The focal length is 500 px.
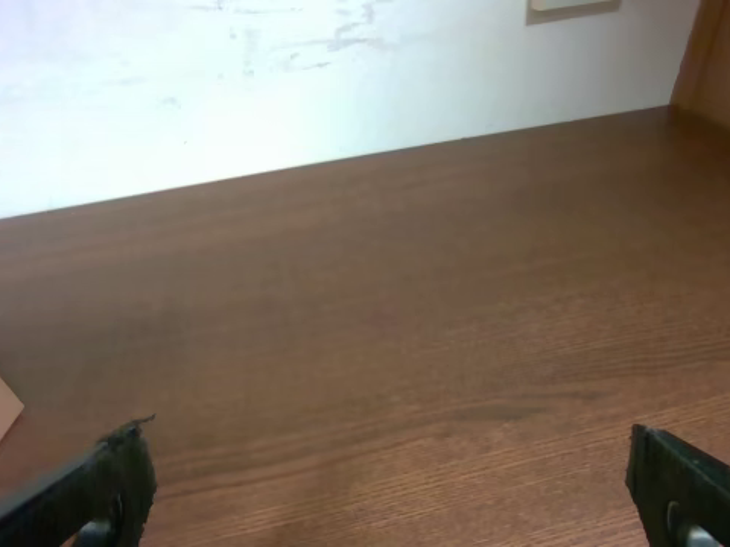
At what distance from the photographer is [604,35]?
592 millimetres

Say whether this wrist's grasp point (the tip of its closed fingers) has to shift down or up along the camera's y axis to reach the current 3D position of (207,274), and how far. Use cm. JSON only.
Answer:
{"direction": "up", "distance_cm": 3.4}

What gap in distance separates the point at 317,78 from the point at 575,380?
16.95 inches

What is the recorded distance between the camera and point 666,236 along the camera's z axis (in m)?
0.414

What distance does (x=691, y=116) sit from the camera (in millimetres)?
622

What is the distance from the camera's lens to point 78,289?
44.8cm

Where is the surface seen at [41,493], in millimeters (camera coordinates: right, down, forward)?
(-43, 30, 69)

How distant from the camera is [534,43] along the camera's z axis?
1.909 feet

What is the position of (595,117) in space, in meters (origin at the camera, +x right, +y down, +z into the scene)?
(0.314, -0.213, 0.650)

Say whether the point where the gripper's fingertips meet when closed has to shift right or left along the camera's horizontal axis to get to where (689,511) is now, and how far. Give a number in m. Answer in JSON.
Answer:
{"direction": "right", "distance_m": 0.045}

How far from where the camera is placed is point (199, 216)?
53.7cm

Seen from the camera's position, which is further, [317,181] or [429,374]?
[317,181]

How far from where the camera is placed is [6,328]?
414 millimetres

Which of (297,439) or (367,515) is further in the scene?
(297,439)

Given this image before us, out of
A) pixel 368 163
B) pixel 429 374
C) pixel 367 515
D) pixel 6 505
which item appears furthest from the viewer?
pixel 368 163

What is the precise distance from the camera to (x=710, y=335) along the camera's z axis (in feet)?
1.038

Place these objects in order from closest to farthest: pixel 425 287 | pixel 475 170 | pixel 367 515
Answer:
pixel 367 515
pixel 425 287
pixel 475 170

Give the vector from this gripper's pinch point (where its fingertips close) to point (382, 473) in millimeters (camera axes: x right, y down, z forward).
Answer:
(4, 74, 173)

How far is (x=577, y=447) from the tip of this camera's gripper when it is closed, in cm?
21.2

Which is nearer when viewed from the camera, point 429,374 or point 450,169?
point 429,374

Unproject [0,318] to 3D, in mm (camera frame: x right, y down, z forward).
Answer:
(-302, 37, 427)

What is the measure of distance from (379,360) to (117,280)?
26.5 centimetres

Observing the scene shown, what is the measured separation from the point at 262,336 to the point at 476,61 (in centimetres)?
42.5

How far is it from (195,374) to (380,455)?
0.481ft

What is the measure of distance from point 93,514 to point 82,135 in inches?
22.62

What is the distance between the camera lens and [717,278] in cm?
36.1

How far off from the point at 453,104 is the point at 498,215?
0.206 metres
